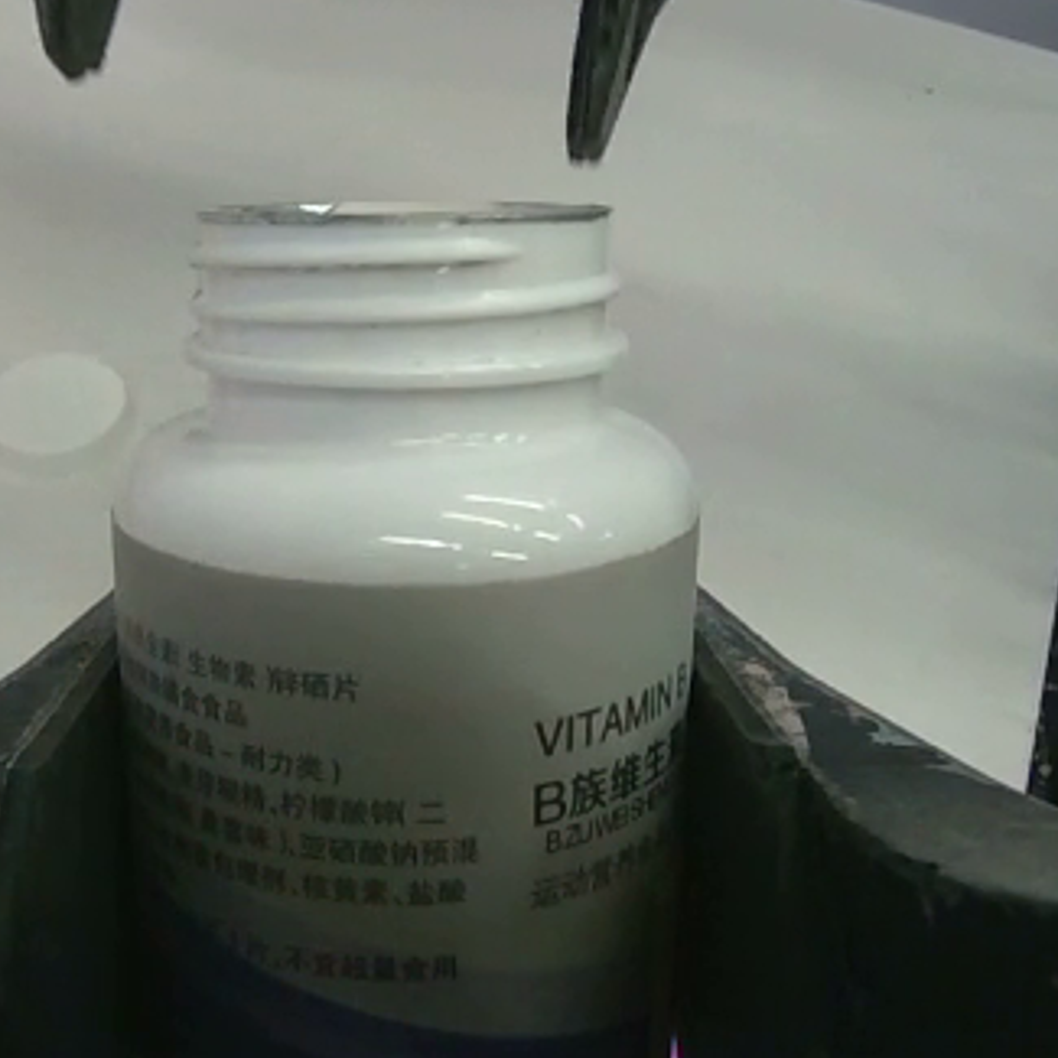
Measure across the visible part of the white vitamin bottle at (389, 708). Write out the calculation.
True span ≈ 4.4 cm
Opposite edges: (125, 708), (685, 708)
Span in the image = 685 − 125 = 560 px
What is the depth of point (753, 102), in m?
0.481
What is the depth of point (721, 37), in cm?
51.4
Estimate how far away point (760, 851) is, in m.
0.090
